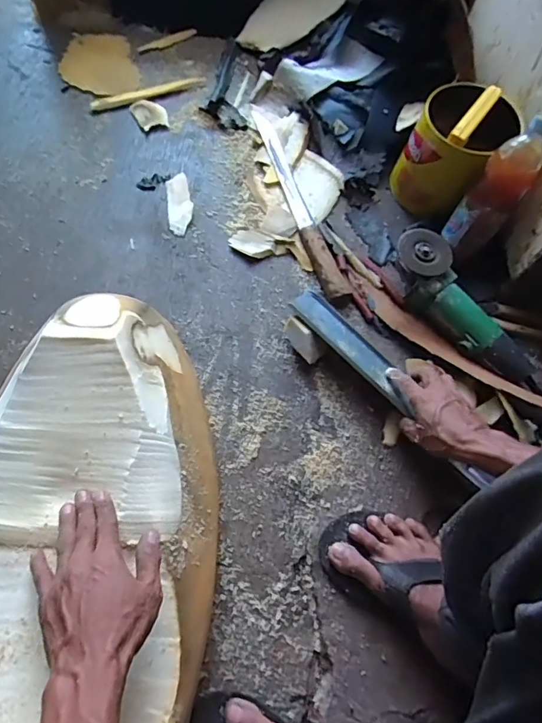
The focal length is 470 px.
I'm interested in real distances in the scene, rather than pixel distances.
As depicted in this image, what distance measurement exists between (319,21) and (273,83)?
0.778ft

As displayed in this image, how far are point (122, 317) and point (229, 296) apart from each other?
0.756 ft

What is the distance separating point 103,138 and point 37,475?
641 millimetres

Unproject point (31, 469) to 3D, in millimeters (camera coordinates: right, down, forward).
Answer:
(-257, 114, 482)

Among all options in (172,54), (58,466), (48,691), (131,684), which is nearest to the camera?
(48,691)

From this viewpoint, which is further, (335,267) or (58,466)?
(335,267)

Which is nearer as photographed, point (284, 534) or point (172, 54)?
point (284, 534)

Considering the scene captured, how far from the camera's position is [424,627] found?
56.7 centimetres

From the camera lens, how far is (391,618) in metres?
0.61

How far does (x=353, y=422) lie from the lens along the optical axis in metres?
0.70

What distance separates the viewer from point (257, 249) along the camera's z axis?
780mm

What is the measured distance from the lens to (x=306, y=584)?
617 mm

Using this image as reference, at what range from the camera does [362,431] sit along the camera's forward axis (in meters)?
0.69

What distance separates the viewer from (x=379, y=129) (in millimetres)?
864

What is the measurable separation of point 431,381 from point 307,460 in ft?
0.65

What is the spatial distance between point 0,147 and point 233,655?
88.9cm

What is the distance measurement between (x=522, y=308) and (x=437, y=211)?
8.25 inches

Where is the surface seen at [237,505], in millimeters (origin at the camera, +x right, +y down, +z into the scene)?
(-48, 190, 631)

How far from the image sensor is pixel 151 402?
0.52 m

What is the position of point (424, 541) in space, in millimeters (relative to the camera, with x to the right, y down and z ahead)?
(187, 224, 625)

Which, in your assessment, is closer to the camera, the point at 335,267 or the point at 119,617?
the point at 119,617

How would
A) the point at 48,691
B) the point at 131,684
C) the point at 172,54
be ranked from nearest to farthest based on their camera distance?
1. the point at 48,691
2. the point at 131,684
3. the point at 172,54

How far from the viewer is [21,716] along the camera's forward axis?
0.41m
